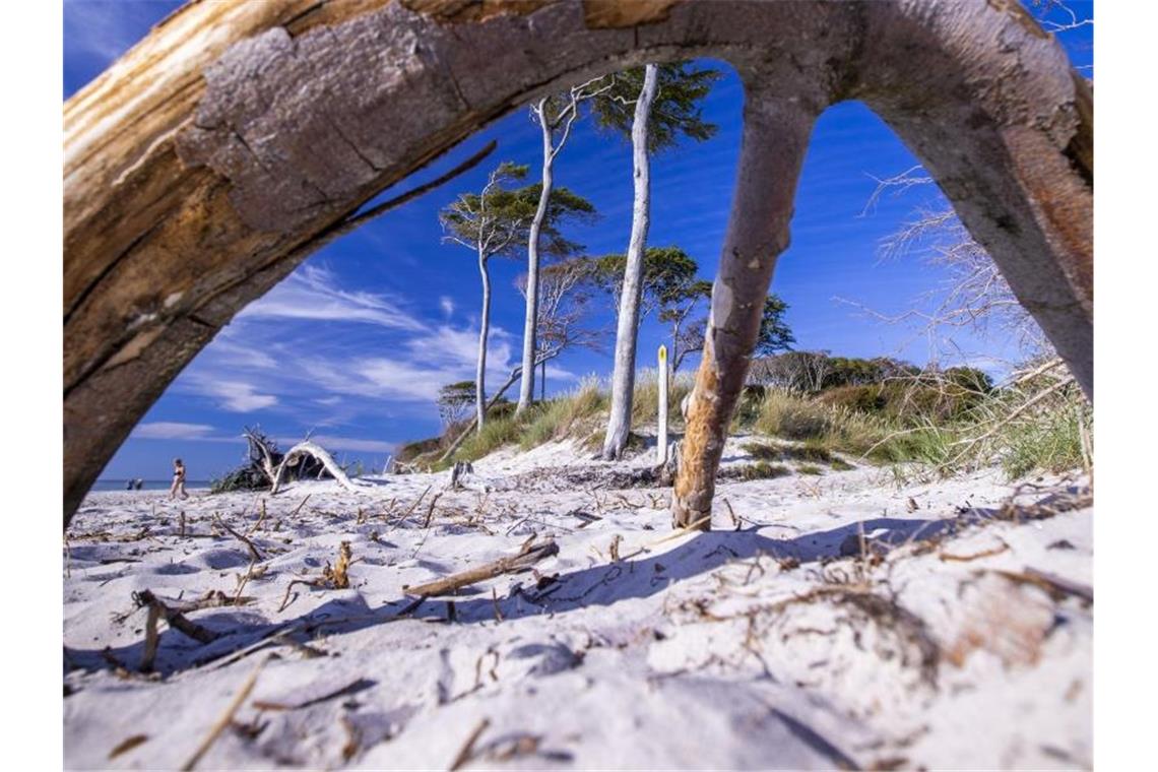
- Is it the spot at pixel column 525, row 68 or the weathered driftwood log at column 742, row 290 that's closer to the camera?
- Going with the spot at pixel column 525, row 68.
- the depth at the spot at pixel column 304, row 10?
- Estimated at 208 centimetres.
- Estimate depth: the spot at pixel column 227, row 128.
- 209 centimetres, roughly.
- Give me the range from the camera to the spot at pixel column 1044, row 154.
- Looks like 236 centimetres.
